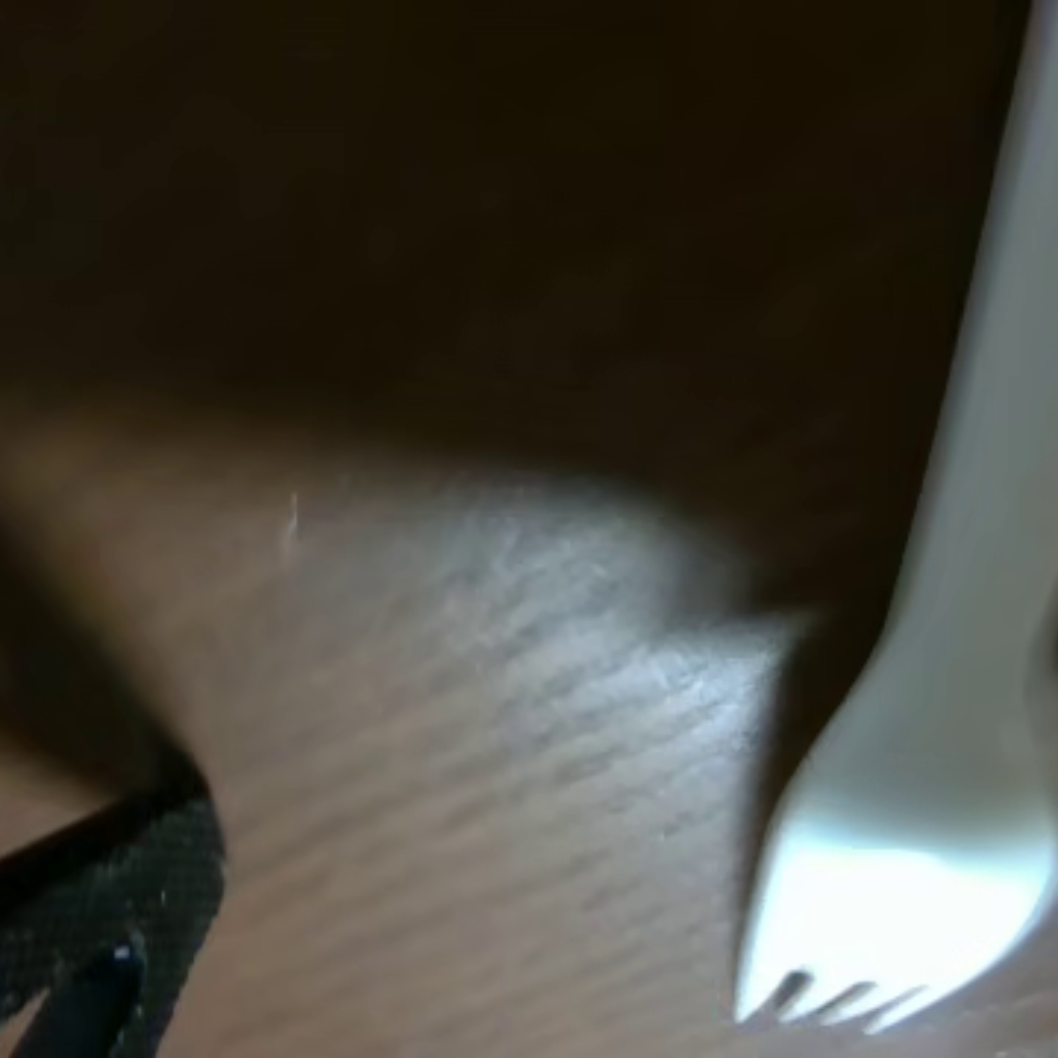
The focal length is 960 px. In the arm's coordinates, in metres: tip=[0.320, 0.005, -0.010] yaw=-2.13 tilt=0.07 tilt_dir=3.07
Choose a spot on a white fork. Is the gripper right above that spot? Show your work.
White fork: at (915, 868)
Where the gripper would land: (652, 835)
Error right in the image ≈ 0.028 m
Error up in the image ≈ -0.003 m
Image right, in the arm's axes = (cos(yaw), sin(yaw)) = (cos(-2.13), sin(-2.13)) = (-0.531, -0.848)
Image up, in the arm's axes = (-sin(yaw), cos(yaw)) = (0.848, -0.531)
Move = error right × image right + error up × image up = 0.028 × (-0.531, -0.848) + (-0.003) × (0.848, -0.531) = (-0.017, -0.022) m
New position = tip + move = (0.320, 0.005) + (-0.017, -0.022) = (0.303, -0.017) m
Length of the move = √((-0.017)² + (-0.022)²) = 0.028 m
Lined up (within 0.02 m)? 0.028 ≥ 0.02, so no
